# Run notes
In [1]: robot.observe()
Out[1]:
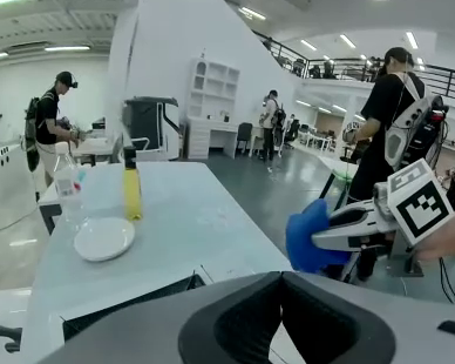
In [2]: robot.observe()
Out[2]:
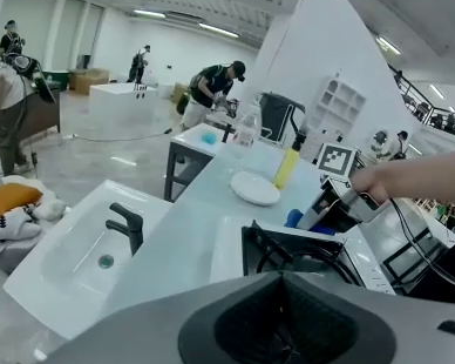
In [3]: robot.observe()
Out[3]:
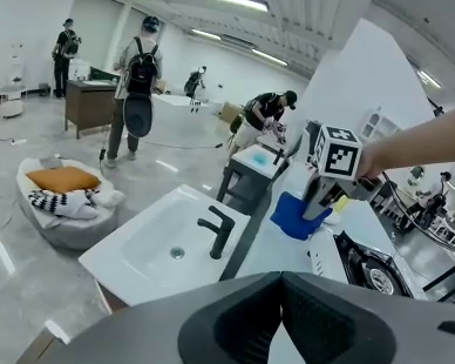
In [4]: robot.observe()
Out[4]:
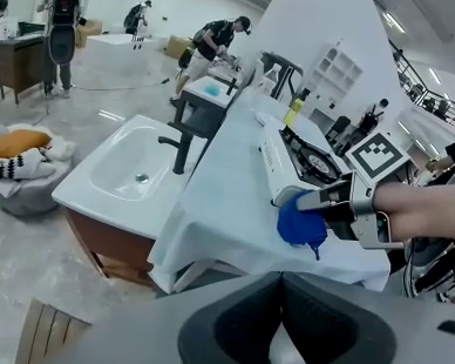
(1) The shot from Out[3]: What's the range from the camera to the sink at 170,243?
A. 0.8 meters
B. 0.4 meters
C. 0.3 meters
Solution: A.
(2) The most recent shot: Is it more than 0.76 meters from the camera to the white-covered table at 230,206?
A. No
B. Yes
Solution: A.
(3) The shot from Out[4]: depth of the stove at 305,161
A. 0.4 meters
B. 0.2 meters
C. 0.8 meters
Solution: A.
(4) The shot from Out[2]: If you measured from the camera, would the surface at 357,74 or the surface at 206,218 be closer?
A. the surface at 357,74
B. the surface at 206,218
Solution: B.
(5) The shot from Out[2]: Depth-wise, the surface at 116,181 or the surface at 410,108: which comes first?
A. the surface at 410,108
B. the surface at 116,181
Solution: B.
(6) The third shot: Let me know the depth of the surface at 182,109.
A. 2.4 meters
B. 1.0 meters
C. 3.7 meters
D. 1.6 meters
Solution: C.
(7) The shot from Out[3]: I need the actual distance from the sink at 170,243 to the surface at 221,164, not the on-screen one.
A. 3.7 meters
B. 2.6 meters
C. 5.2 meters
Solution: B.
